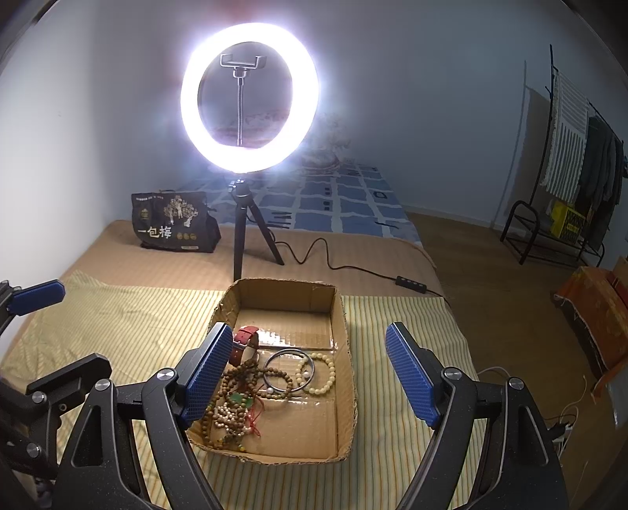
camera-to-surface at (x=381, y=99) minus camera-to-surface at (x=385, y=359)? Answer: Around 935 mm, I think.
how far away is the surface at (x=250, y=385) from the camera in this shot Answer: It's roughly 268 mm from the lens.
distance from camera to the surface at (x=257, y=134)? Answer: Roughly 331 mm.
